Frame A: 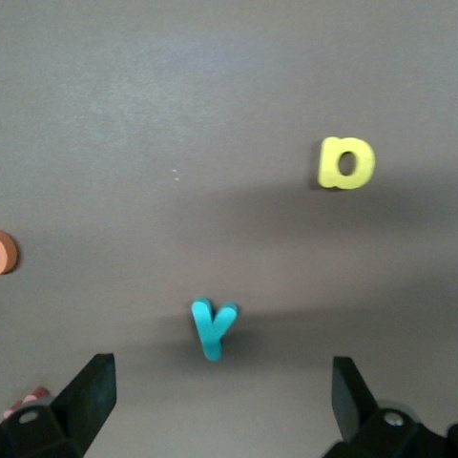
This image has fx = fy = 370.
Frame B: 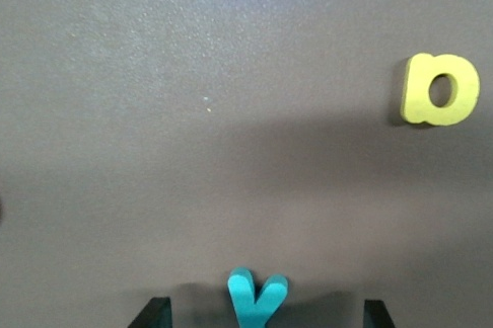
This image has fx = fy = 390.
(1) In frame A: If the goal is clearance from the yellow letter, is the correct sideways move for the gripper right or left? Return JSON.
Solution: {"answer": "left"}
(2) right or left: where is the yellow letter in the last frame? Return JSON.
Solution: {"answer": "right"}
